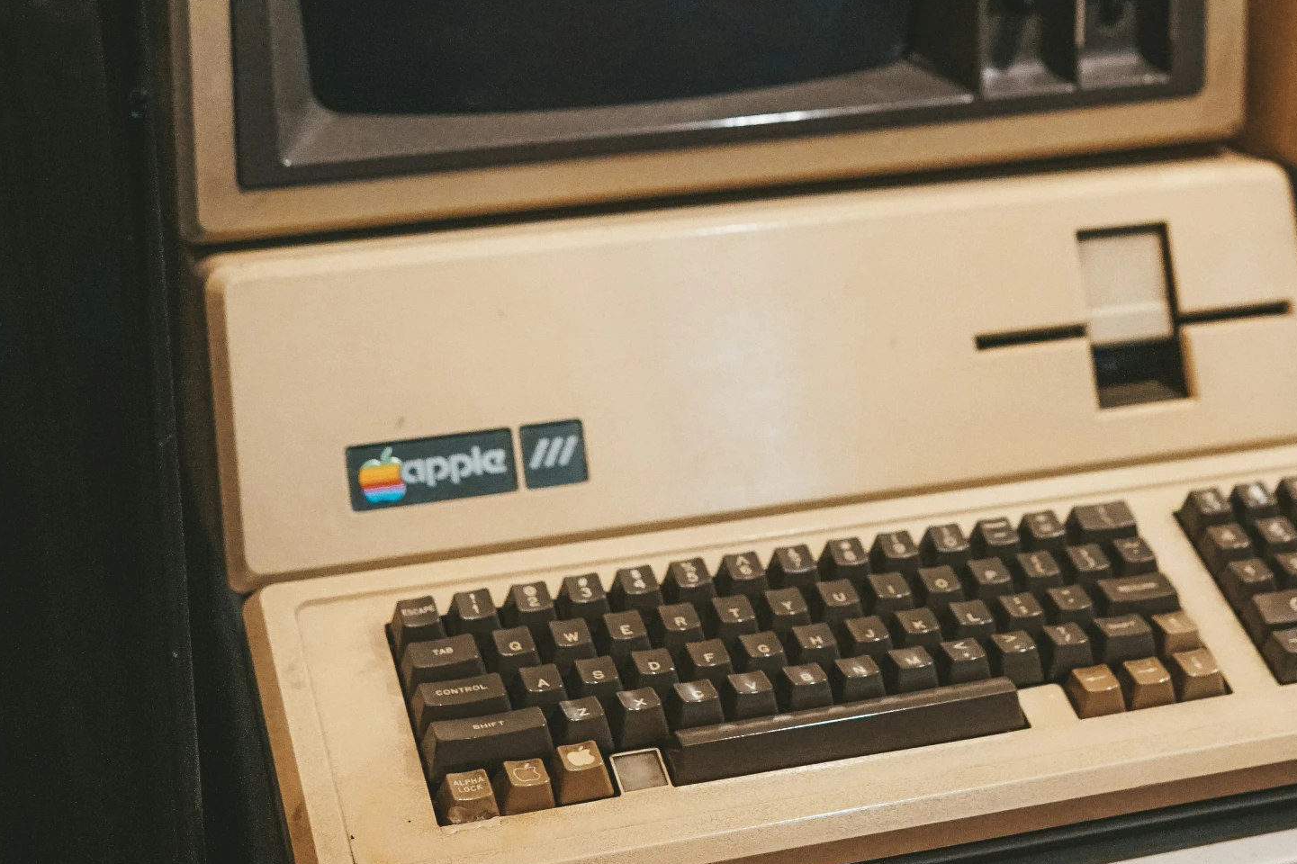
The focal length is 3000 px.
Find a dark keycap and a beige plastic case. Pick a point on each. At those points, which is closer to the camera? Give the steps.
Dark keycap: pixel (842, 731), depth: about 102.1 cm
Beige plastic case: pixel (751, 350), depth: about 114.5 cm
Compare the depths: 102.1 < 114.5
Closer to the camera: dark keycap
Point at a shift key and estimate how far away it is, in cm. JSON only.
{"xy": [484, 742], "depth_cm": 99.5}
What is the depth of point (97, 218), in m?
1.001
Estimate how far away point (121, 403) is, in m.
1.017
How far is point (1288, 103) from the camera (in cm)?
121.5
